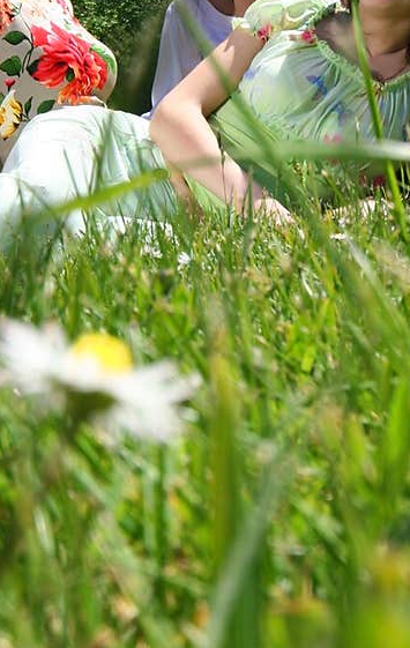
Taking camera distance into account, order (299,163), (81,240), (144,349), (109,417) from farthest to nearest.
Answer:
(299,163) → (81,240) → (144,349) → (109,417)

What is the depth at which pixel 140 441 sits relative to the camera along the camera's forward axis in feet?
3.49

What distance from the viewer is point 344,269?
1.14 metres

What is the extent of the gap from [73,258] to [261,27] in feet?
9.46

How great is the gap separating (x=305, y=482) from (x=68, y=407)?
39 cm

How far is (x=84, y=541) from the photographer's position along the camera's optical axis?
0.86m

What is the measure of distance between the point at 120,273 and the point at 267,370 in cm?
75

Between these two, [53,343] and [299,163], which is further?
[299,163]

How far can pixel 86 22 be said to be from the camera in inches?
1727

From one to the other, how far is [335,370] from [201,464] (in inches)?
12.7

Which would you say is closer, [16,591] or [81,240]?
[16,591]

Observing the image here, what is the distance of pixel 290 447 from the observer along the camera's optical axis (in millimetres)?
894

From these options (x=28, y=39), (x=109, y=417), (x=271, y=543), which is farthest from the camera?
(x=28, y=39)

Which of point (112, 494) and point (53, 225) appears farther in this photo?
point (53, 225)

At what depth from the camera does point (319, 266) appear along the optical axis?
73.7 inches

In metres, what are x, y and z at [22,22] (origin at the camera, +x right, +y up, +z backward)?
(-0.74, 1.22, -5.47)

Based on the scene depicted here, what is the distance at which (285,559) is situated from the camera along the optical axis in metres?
0.87

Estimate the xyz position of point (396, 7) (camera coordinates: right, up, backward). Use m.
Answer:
(0.62, 1.02, -4.36)

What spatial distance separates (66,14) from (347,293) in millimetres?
4818

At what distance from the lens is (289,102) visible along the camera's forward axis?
4724mm

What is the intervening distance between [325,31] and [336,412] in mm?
3813

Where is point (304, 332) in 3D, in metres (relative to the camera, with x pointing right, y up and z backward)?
(0.11, -0.01, -1.47)

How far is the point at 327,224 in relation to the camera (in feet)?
7.13
